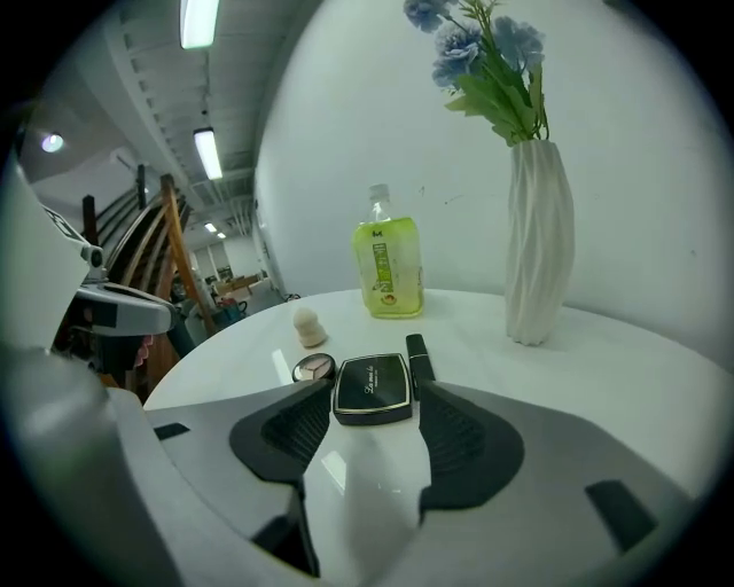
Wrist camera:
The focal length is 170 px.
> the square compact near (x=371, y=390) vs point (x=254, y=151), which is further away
point (x=254, y=151)
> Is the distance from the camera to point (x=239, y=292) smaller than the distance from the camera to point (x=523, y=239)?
no
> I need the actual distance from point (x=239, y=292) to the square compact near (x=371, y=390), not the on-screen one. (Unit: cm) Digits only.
499.3
